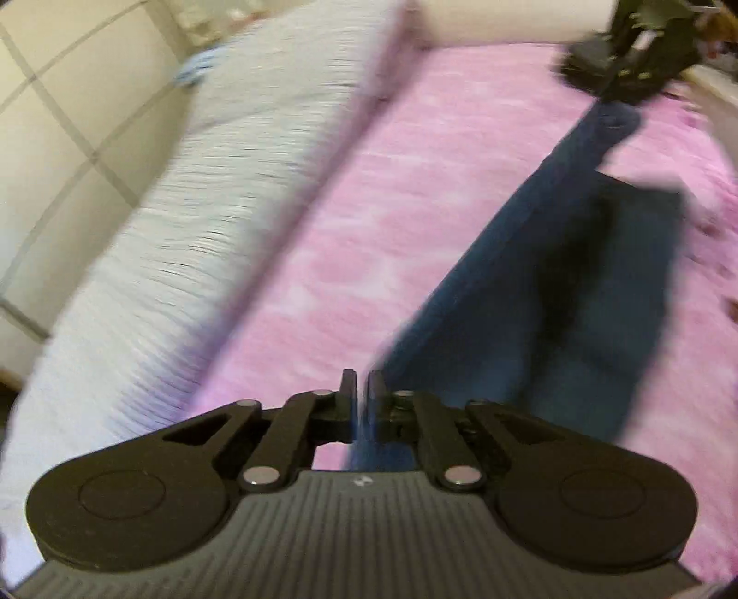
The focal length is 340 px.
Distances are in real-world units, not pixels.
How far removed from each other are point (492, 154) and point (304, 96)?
454 millimetres

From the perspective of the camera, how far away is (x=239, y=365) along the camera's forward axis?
0.469 meters

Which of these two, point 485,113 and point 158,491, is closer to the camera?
point 158,491

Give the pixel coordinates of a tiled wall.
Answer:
(55,92)

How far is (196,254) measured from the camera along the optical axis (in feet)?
1.671

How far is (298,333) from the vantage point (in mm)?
462

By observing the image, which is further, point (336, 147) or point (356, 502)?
point (336, 147)

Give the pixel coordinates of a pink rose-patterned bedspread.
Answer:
[369,207]

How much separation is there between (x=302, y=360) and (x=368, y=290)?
0.417 feet

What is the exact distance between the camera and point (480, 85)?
25.65 inches

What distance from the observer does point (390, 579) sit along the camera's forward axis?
3.7cm

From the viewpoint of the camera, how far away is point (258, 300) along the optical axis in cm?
52.8

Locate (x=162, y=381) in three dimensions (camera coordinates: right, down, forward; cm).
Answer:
(-30.7, 11.8, 43.2)

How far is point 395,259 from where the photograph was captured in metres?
0.465

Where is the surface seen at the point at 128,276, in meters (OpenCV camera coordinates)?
(-0.479, -0.053, 0.556)

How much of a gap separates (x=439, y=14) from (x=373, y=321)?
2.989ft

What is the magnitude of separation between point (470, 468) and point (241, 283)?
519 mm

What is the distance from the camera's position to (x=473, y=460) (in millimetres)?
64

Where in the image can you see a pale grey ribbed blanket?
[184,207]

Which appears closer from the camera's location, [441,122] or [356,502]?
[356,502]
